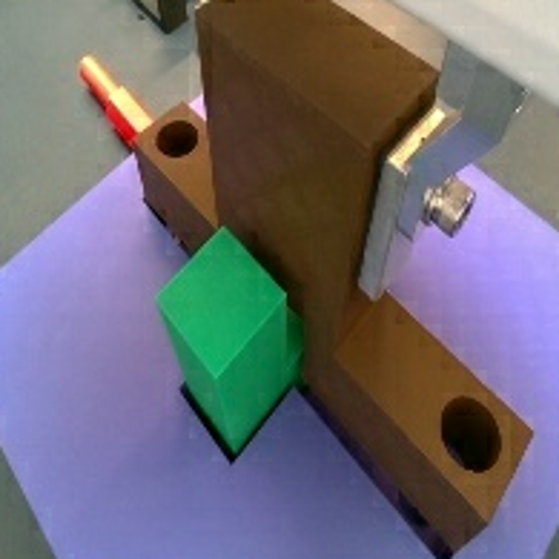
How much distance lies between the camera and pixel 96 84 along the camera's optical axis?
324mm

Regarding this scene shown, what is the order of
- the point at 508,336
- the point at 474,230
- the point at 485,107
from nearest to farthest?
the point at 485,107 < the point at 508,336 < the point at 474,230

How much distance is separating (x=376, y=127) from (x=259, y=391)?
84 mm

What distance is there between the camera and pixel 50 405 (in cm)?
18.4

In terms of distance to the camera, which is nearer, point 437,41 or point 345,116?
point 345,116

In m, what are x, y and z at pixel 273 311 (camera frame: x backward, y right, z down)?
(-0.139, -0.002, 0.007)

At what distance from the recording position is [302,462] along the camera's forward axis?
0.573 feet

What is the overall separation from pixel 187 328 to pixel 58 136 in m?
0.246

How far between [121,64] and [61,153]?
0.078 metres

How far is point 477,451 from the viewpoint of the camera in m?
0.166

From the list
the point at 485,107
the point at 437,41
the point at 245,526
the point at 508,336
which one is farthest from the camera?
the point at 437,41

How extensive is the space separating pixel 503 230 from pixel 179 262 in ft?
0.512

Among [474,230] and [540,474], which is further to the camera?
[474,230]

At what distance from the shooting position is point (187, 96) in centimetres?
33.8

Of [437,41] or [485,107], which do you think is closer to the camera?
[485,107]

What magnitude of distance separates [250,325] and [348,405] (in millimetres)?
55

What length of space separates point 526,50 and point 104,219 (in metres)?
0.202

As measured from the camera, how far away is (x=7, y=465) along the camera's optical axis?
22.8cm

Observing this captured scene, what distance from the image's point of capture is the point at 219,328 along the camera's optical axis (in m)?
0.137

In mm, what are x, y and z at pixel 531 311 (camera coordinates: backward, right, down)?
(-200, 112, 11)

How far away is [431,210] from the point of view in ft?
0.371

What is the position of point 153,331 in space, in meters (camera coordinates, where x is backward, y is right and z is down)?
(-0.198, -0.056, 0.017)

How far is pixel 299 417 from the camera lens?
0.598 ft
